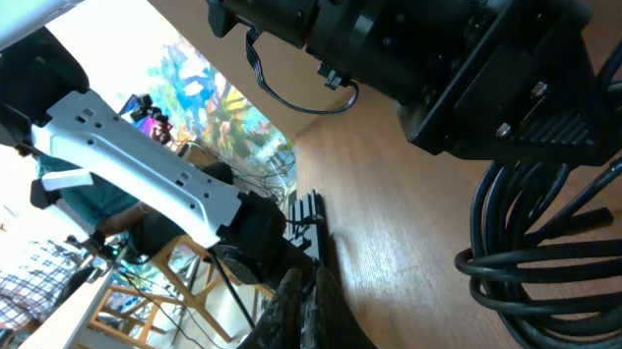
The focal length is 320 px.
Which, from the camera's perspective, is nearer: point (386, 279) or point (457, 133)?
point (457, 133)

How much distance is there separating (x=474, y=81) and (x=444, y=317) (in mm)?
255

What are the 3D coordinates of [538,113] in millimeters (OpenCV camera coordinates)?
(102, -27, 142)

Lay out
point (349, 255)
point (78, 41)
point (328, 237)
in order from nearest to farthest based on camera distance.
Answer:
point (349, 255)
point (328, 237)
point (78, 41)

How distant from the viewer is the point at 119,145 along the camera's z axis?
0.988 feet

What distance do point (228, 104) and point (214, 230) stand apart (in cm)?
230.8

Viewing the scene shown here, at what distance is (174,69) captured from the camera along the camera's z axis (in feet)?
7.683

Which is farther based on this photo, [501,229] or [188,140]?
[188,140]

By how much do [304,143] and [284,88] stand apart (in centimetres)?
15.8

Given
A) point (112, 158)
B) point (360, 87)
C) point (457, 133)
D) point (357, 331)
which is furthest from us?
point (360, 87)

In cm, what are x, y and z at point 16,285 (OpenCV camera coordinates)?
(-183.8, 69.3, 195.6)

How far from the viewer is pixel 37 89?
27.5 cm

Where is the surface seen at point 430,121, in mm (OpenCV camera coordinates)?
(47, -21, 127)

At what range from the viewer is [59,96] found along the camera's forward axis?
28.8 cm

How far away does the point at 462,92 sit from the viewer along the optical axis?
122mm

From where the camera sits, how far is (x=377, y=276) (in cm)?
38.6

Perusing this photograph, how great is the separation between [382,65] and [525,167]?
11.7 cm

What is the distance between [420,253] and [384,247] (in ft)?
0.178

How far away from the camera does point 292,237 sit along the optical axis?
524 mm

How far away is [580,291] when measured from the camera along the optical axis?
243 mm

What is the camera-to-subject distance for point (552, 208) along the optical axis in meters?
0.294

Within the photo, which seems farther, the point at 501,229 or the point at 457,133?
the point at 501,229
